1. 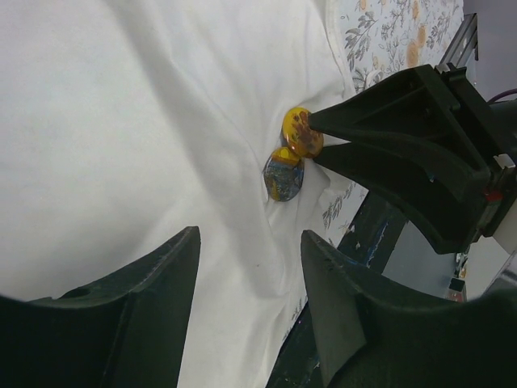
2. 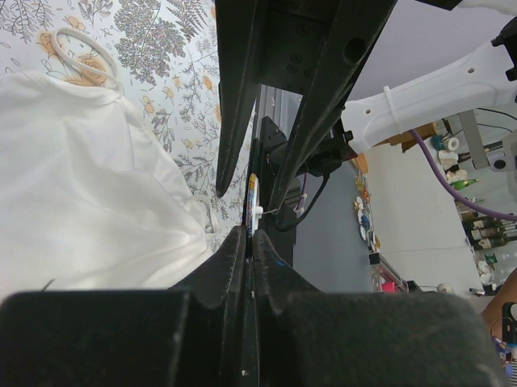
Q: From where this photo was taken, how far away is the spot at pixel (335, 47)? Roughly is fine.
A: 0.12 metres
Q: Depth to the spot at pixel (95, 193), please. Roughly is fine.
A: 0.27 metres
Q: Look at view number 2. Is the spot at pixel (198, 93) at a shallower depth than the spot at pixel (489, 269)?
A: yes
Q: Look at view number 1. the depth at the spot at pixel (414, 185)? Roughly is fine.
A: 0.22 metres
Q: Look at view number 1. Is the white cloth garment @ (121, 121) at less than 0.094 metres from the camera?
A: no
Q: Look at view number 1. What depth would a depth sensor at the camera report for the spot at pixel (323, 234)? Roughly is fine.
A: 0.32 metres
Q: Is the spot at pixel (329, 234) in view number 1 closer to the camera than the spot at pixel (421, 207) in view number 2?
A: yes
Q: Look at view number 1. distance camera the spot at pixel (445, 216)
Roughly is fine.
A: 0.21 metres
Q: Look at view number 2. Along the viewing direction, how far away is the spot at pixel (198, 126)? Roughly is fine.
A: 0.42 metres
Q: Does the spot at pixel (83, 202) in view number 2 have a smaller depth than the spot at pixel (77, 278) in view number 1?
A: no
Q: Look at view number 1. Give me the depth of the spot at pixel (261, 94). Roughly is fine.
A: 0.23 metres
